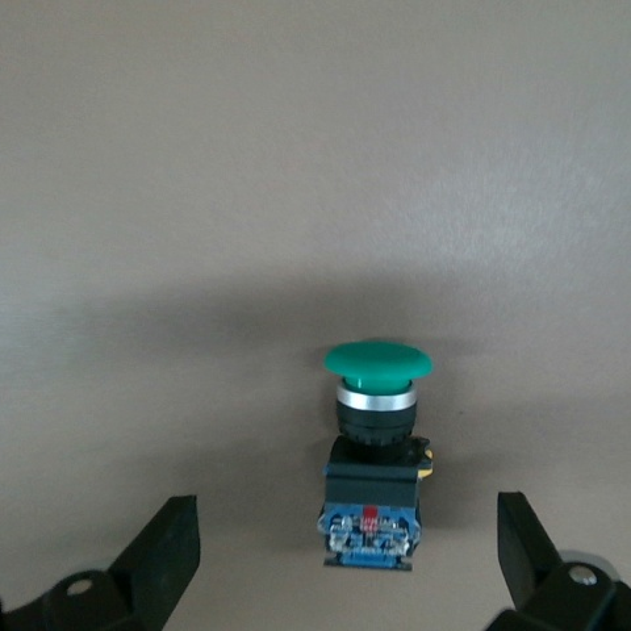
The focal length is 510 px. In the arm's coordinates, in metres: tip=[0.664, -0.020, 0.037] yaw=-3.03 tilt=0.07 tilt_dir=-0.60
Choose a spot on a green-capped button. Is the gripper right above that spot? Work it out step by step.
Green-capped button: pixel (371, 367)
Where the gripper would land: (352, 488)
Offset right in the picture ≈ 0.007 m
Offset up in the picture ≈ 0.043 m
Picture right, in the arm's axes = (cos(yaw), sin(yaw)) = (cos(-3.03), sin(-3.03)) = (-0.994, -0.111)
Picture up, in the arm's axes = (-sin(yaw), cos(yaw)) = (0.111, -0.994)
Move = offset right × picture right + offset up × picture up = 0.007 × (-0.994, -0.111) + 0.043 × (0.111, -0.994) = (-0.002, -0.044) m
Goal = tip + move = (0.664, -0.020) + (-0.002, -0.044) = (0.662, -0.064) m
Length of the move = √((-0.002)² + (-0.044)²) = 0.044 m
Lined up (within 0.02 m)? 0.044 ≥ 0.02, so no
